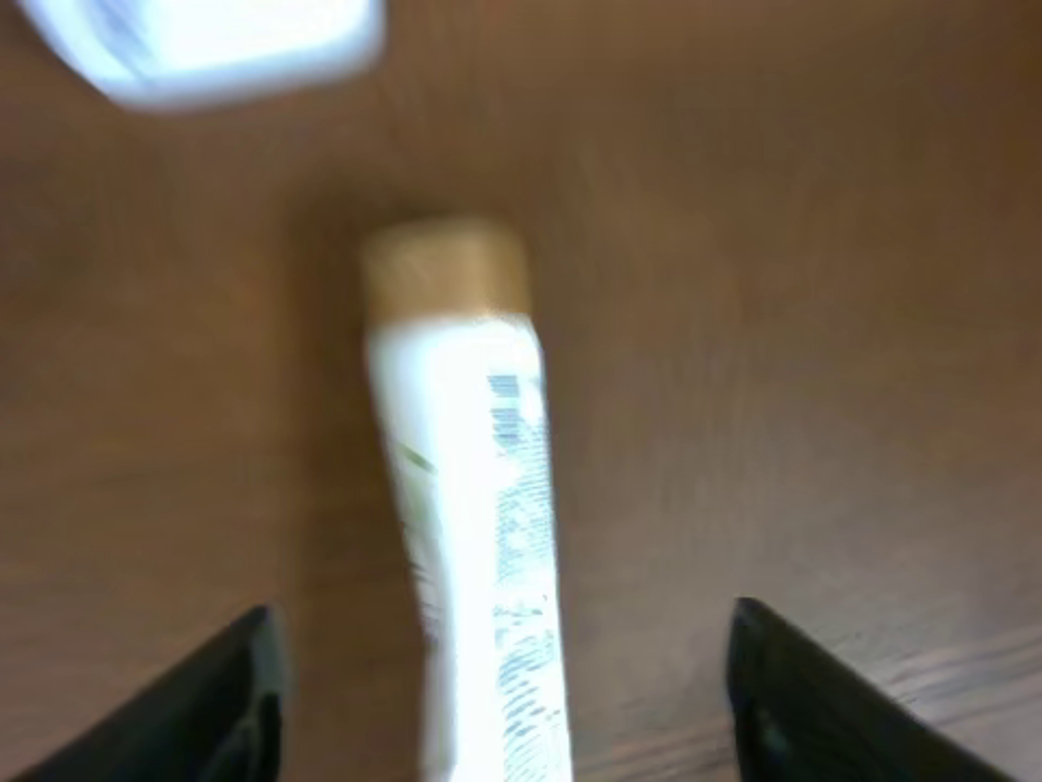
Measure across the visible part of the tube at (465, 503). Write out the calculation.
True size ≈ 3.9 cm
Opposite edges: (397, 509), (549, 496)
Apparent size = √((549 - 397)² + (509 - 496)²) = 153 px
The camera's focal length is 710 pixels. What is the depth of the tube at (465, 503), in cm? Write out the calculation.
Depth = focal length · true size / apparent size = 710 · 3.9 / 153 = 18.1 cm
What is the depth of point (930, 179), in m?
0.268
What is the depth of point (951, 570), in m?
0.260
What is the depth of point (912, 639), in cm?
25.6
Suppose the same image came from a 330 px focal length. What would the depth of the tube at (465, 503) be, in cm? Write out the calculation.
Depth = focal length · true size / apparent size = 330 · 3.9 / 153 = 8.4 cm
